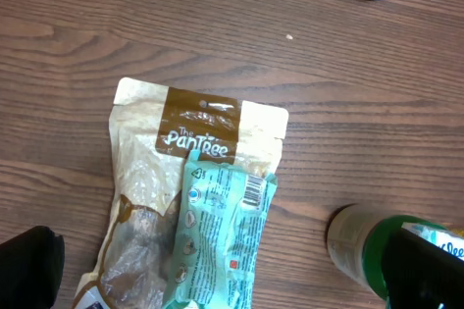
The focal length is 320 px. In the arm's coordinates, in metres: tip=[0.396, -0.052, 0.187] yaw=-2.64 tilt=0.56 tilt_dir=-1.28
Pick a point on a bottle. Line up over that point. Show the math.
Bottle: at (362, 227)
Where the gripper would land: (185, 195)
Offset right in the image ≈ 0.136 m
Offset up in the image ≈ -0.023 m
Image right, in the arm's axes = (cos(yaw), sin(yaw)) = (cos(-2.64), sin(-2.64)) = (-0.877, -0.481)
Image up, in the arm's axes = (-sin(yaw), cos(yaw)) = (0.481, -0.877)
Move = offset right × image right + offset up × image up = 0.136 × (-0.877, -0.481) + (-0.023) × (0.481, -0.877) = (-0.130, -0.045) m
Goal = tip + move = (0.396, -0.052) + (-0.130, -0.045) = (0.266, -0.097) m
Length of the move = √((-0.130)² + (-0.045)²) = 0.138 m
Lined up before the move (within 0.02 m)? 0.138 ≥ 0.02, so no
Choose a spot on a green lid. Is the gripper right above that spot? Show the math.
Green lid: at (373, 269)
Where the gripper would land: (185, 195)
Offset right in the image ≈ 0.128 m
Offset up in the image ≈ -0.047 m
Image right, in the arm's axes = (cos(yaw), sin(yaw)) = (cos(-2.64), sin(-2.64)) = (-0.877, -0.481)
Image up, in the arm's axes = (-sin(yaw), cos(yaw)) = (0.481, -0.877)
Move = offset right × image right + offset up × image up = 0.128 × (-0.877, -0.481) + (-0.047) × (0.481, -0.877) = (-0.135, -0.020) m
Goal = tip + move = (0.396, -0.052) + (-0.135, -0.020) = (0.261, -0.072) m
Length of the move = √((-0.135)² + (-0.020)²) = 0.136 m
Lined up (within 0.02 m)? 0.136 ≥ 0.02, so no
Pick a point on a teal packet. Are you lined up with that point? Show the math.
Teal packet: at (227, 195)
Where the gripper would land: (185, 195)
Offset right in the image ≈ 0.033 m
Offset up in the image ≈ 0.000 m
Image right, in the arm's axes = (cos(yaw), sin(yaw)) = (cos(-2.64), sin(-2.64)) = (-0.877, -0.481)
Image up, in the arm's axes = (-sin(yaw), cos(yaw)) = (0.481, -0.877)
Move = offset right × image right + offset up × image up = 0.033 × (-0.877, -0.481) + 0.000 × (0.481, -0.877) = (-0.029, -0.016) m
Goal = tip + move = (0.396, -0.052) + (-0.029, -0.016) = (0.367, -0.068) m
Length of the move = √((-0.029)² + (-0.016)²) = 0.033 m
Lined up (within 0.02 m)? 0.033 ≥ 0.02, so no
